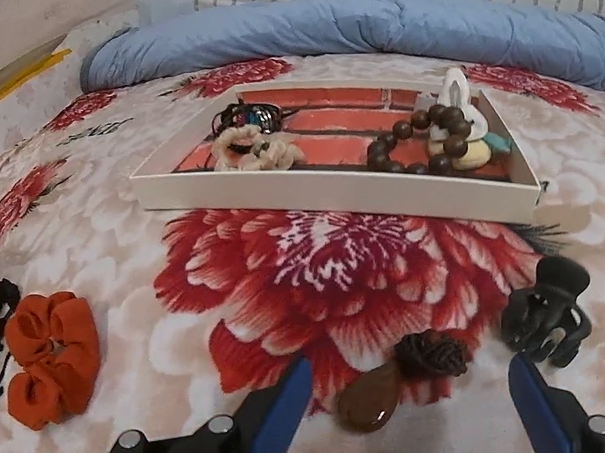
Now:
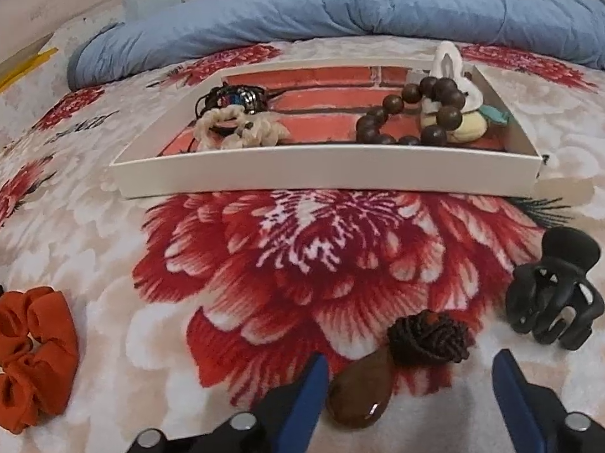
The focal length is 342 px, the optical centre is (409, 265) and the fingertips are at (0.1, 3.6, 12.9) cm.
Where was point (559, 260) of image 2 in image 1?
[551, 286]
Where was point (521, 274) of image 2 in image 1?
[516, 298]
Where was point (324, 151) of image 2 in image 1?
[337, 177]
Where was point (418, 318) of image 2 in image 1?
[422, 336]
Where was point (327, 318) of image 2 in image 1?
[340, 334]
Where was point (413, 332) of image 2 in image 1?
[418, 347]
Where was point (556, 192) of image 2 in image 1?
[554, 219]
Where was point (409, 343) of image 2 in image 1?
[414, 358]
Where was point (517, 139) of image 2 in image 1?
[519, 167]
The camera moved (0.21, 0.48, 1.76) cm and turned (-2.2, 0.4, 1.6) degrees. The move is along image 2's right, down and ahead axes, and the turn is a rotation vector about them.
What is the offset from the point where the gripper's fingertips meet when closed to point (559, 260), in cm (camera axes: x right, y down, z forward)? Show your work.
Match in image 1: (551, 286)
Lens distortion: small
Corrected for the turn = (551, 286) rotated by (2.2, -0.4, -1.6) degrees = (548, 269)
Disparity in x = 548 - 559 = -11 px
Pixels from centre = 548 - 409 = 139 px
Depth = (focal length · move right - pixels from centre · move ahead) / disparity = (342 · 0.21 - 139 · 1.76) / (-11) = (71.82 - 244.64) / (-11) = -172.82 / (-11) = 15.7 cm
Right of the camera ≈ 7.4 cm
Down from the camera ≈ -0.3 cm
Offset = (right, down, depth) - fingertips = (7.4, -0.3, 15.7) - (0.1, 3.6, 12.9) = (7.3, -3.9, 2.8) cm
Would the fingertips close on that exact spot? no
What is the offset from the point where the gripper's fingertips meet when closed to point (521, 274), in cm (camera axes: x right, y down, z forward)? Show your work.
Match in image 1: (516, 298)
Lens distortion: small
Corrected for the turn = (516, 298) rotated by (2.2, -0.4, -1.6) degrees = (514, 282)
Disparity in y = 282 - 274 = 8 px, too small to triangulate
Estimated depth ≈ 15.2 cm
Right of the camera ≈ 5.2 cm
Down from the camera ≈ 0.4 cm
Offset = (right, down, depth) - fingertips = (5.2, 0.4, 15.2) - (0.1, 3.6, 12.9) = (5.1, -3.2, 2.3) cm
Would the fingertips close on that exact spot? no
